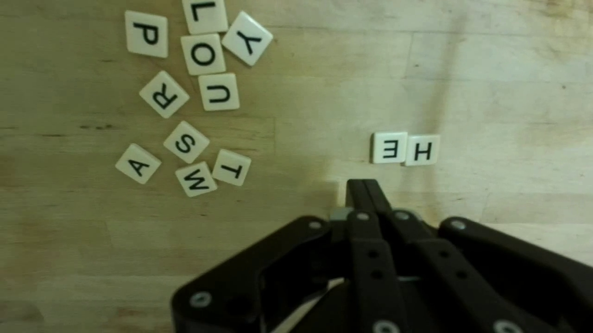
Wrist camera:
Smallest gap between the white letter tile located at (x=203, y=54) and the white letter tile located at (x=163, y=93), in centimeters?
1
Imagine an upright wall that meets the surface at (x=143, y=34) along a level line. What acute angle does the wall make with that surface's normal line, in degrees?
0
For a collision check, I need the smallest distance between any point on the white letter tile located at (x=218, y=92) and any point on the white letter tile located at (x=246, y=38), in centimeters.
1
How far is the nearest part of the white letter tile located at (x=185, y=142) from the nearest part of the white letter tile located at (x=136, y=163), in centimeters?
1
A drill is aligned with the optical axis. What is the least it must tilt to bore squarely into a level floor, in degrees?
27
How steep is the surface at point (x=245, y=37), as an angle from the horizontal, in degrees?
1
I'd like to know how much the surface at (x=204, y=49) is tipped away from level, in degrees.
0
